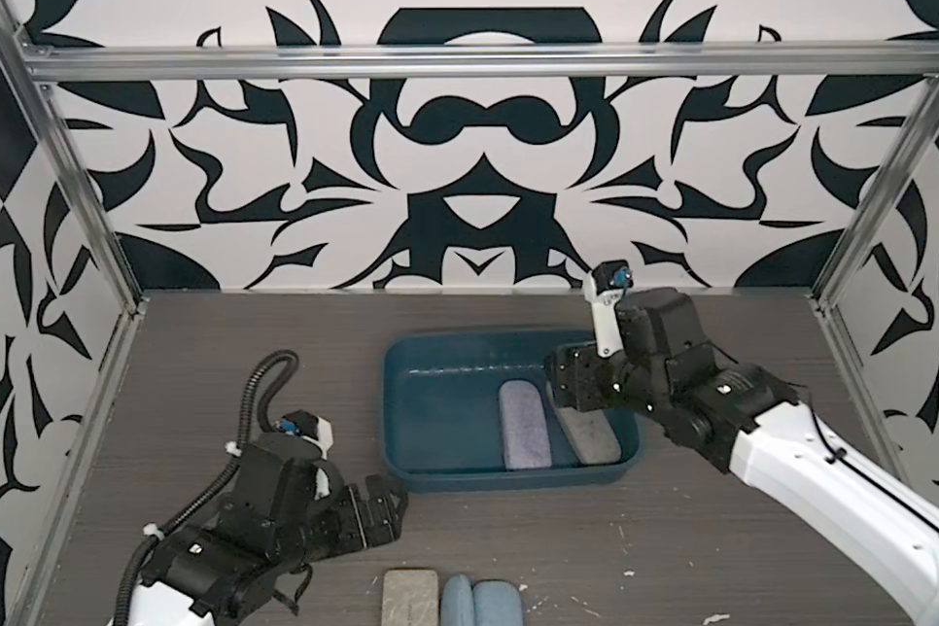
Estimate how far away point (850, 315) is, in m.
1.263
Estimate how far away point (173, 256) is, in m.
1.216
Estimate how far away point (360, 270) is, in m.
1.250
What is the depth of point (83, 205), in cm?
109.4
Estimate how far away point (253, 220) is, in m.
1.155
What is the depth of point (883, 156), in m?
1.084
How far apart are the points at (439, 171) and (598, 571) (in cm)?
61.0
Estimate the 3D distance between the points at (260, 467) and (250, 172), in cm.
64.2
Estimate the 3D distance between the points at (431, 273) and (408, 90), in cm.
32.8
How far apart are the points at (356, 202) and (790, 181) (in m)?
0.662
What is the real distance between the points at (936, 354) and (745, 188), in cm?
35.7
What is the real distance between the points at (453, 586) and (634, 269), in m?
0.646
